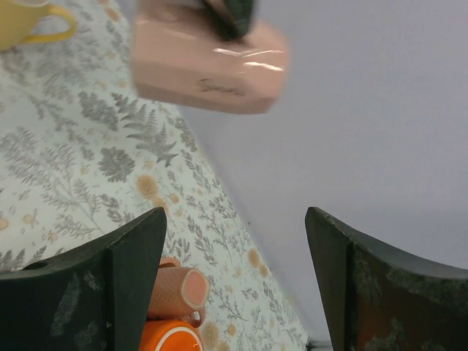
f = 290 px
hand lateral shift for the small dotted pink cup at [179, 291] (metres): 0.063 to the left
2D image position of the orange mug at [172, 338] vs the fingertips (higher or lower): lower
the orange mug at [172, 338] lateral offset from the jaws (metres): 0.065 to the left
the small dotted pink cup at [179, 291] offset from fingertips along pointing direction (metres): 0.029
